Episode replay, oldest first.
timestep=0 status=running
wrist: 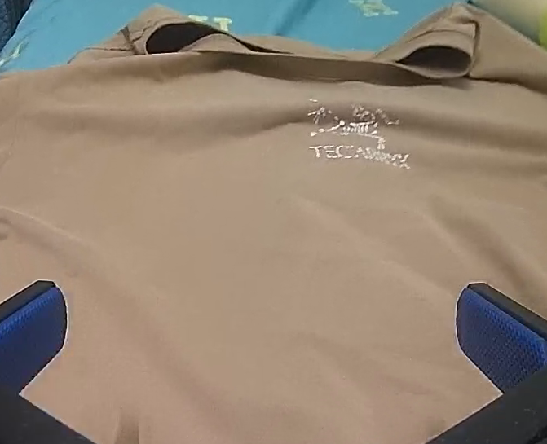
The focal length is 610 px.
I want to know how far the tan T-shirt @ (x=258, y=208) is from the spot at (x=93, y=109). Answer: About 13.7 cm
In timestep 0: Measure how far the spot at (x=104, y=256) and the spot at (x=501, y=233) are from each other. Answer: About 20.2 cm
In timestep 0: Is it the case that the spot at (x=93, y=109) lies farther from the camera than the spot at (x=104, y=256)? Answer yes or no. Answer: Yes
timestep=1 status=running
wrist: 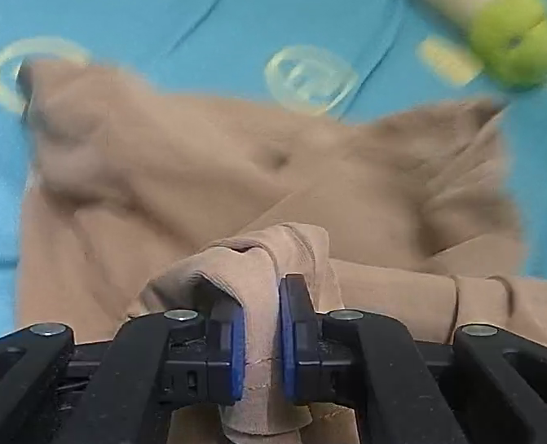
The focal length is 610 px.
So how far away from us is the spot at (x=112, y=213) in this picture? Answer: About 28.0 cm
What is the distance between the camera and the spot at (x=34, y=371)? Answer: About 8.4 cm
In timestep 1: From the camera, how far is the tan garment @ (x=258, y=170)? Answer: About 28.2 cm
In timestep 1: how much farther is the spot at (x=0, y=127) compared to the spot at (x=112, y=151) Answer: About 6.0 cm
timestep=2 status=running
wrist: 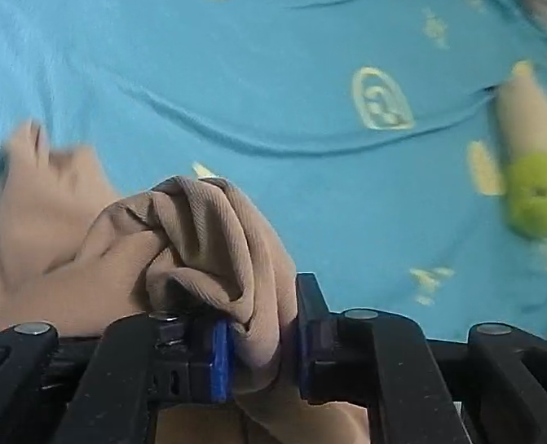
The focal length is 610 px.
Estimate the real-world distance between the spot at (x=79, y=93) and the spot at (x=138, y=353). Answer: About 24.7 cm
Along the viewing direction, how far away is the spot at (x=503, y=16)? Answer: About 91.6 cm
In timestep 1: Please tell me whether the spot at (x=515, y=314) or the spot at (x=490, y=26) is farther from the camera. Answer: The spot at (x=490, y=26)
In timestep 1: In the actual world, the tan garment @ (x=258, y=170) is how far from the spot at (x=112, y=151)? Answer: About 6.8 cm
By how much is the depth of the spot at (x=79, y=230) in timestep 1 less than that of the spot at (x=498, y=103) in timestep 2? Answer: 44.0 cm
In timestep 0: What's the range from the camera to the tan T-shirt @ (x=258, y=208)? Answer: About 31.4 cm
